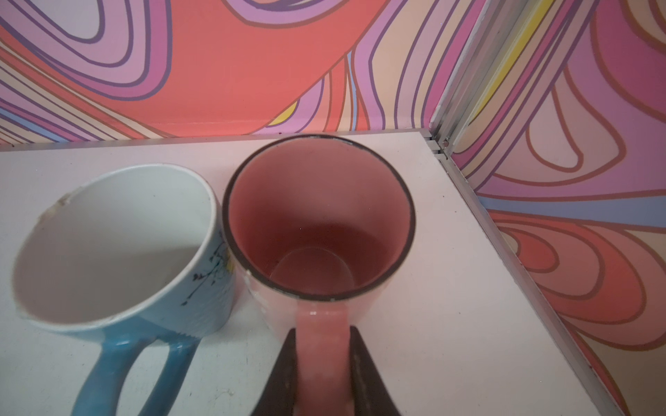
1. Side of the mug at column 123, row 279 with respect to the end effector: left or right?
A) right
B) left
B
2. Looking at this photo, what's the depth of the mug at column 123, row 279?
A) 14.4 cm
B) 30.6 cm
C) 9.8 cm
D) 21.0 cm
A
